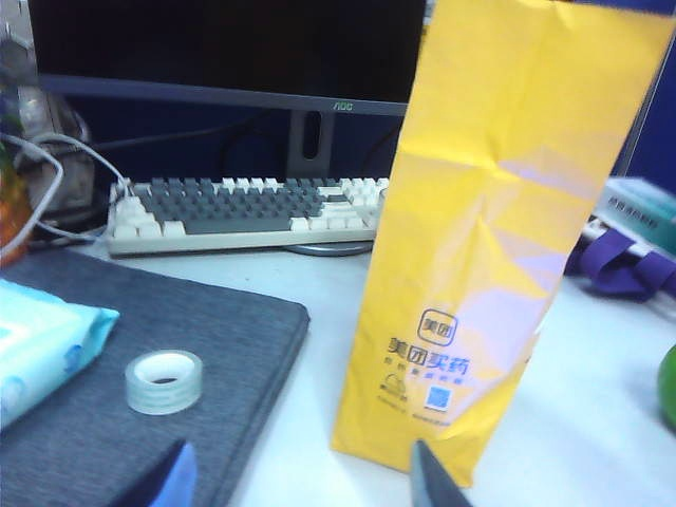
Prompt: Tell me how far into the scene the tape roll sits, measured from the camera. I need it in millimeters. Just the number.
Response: 316

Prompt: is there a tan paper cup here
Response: no

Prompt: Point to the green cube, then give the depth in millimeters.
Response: green cube not visible

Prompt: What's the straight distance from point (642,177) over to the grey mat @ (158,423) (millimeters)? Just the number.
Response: 945

